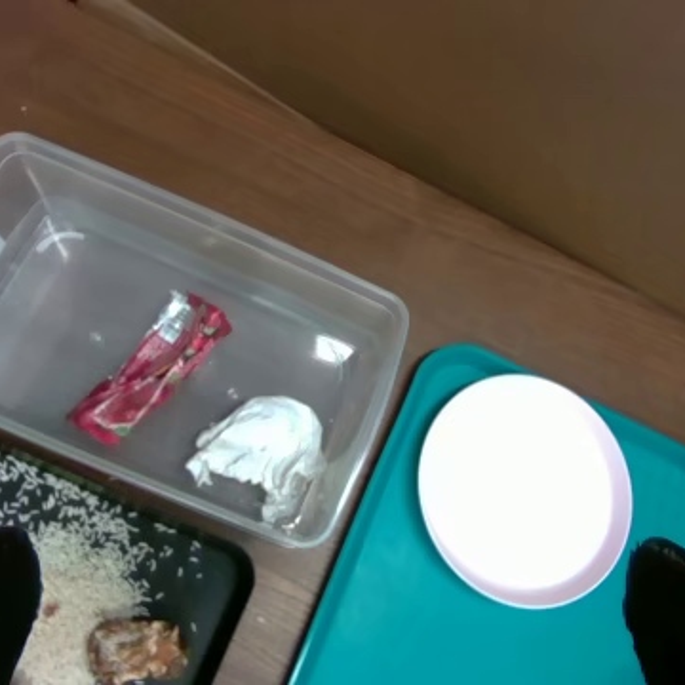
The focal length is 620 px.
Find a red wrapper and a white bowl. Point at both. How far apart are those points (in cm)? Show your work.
Red wrapper: at (191, 326), depth ≈ 47.9 cm
White bowl: at (526, 493), depth ≈ 52.2 cm
Offset across the image ≈ 30.7 cm
Depth offset = 52.2 − 47.9 = 4.3 cm
Straight-line distance = √(offset across the image² + depth offset²) = √(30.7² + 4.3²) = 31.0 cm
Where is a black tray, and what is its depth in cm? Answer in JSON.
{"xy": [200, 577], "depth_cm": 46.1}
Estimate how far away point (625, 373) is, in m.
0.581
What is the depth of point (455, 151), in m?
0.548
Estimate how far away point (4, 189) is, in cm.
44.4
